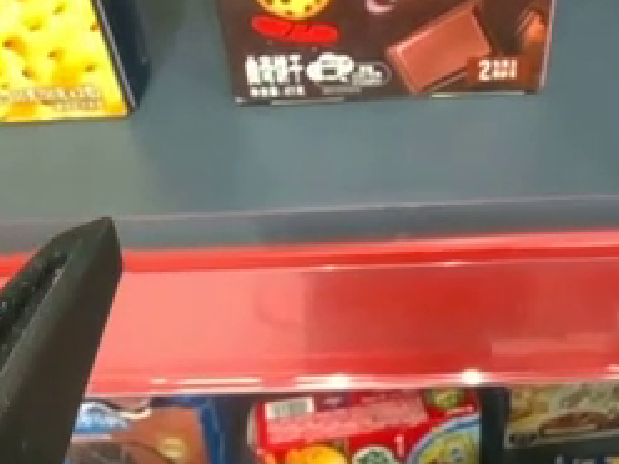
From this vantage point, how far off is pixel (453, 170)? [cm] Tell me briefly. Roughly 21.7 centimeters from the viewpoint.
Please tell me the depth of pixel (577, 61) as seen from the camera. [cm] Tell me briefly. Maybe 24.6 centimeters.
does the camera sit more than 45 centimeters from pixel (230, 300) No.
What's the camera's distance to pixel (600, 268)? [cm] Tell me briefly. About 20.2 centimeters from the camera.
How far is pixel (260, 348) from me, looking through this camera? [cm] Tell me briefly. Depth: 20.8 centimeters.
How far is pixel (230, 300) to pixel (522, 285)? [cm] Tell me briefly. Close to 7.4 centimeters.
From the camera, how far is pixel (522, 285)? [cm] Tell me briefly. About 20.4 centimeters.
